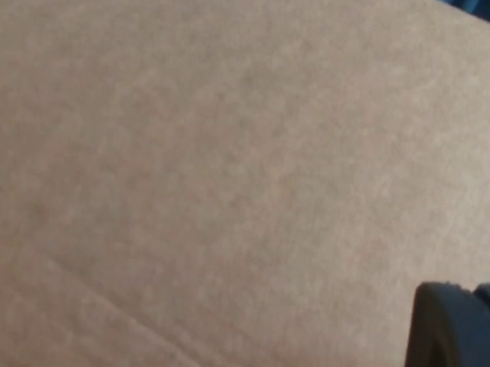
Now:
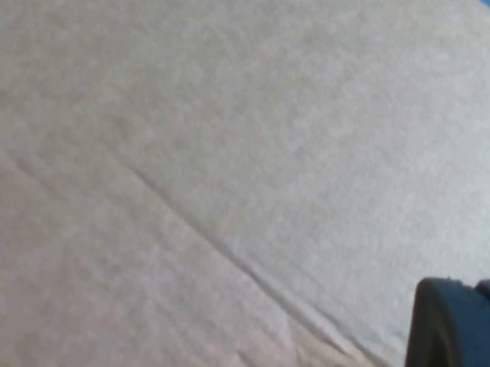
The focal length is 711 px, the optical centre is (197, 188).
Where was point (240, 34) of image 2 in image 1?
[172, 90]
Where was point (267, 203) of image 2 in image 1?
[196, 264]
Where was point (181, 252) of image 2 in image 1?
[98, 335]
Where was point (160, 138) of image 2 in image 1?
[80, 218]
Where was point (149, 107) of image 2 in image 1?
[70, 187]
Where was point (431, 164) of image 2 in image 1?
[387, 186]
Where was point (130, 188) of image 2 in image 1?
[45, 276]
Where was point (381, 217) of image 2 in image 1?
[326, 255]
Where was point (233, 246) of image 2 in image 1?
[157, 318]
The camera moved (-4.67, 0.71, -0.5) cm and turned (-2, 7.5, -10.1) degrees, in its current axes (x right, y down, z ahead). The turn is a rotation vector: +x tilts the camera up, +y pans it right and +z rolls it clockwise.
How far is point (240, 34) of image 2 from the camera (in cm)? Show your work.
In image 1: (172, 90)
Lens distortion: small
Corrected for the turn = (172, 90) rotated by (2, -7.5, 10.1) degrees = (98, 52)
Disparity in x = 98 - 240 = -142 px
Pixels from centre = 98 - 197 = -99 px
Depth = (focal length * move right - pixels from centre * move ahead) / disparity = (711 * (-4.67) - (-99) * (-0.5)) / (-142) = (-3320.37 - 49.5) / (-142) = -3369.87 / (-142) = 23.7 cm
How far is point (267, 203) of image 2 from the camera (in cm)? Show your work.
In image 1: (196, 264)
Lens distortion: small
Corrected for the turn = (196, 264) rotated by (2, -7.5, 10.1) degrees = (92, 230)
Disparity in x = 92 - 267 = -175 px
Pixels from centre = 92 - 197 = -105 px
Depth = (focal length * move right - pixels from centre * move ahead) / disparity = (711 * (-4.67) - (-105) * (-0.5)) / (-175) = (-3320.37 - 52.5) / (-175) = -3372.87 / (-175) = 19.3 cm
